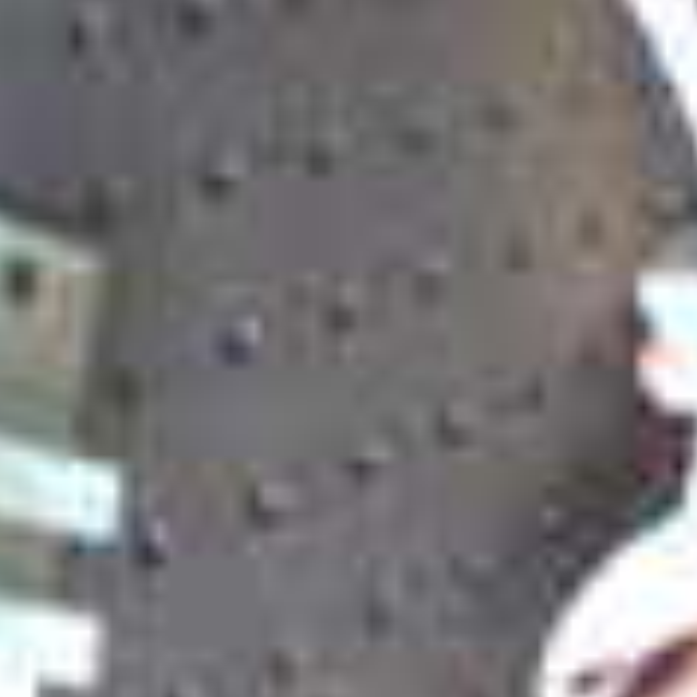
Relative to the camera, point column 620, row 454 is deeper than point column 88, row 64 by 0.083 m.
Of point column 112, row 443 and point column 454, row 584, the one nearer the lens is point column 112, row 443.
Going straight from point column 419, row 53 to point column 112, row 443 covers 0.094 m.
Measured point to point, point column 218, row 17 and point column 620, row 454 are 0.135 m apart.
Point column 218, row 17 is at a depth of 0.244 m.
Straight-line distance, point column 454, row 584 to point column 443, row 194: 0.066 m.
The z-distance from the camera to point column 443, row 194 is 0.277 m.
Along the camera's viewing axis, point column 419, row 53 is 0.272 m out.
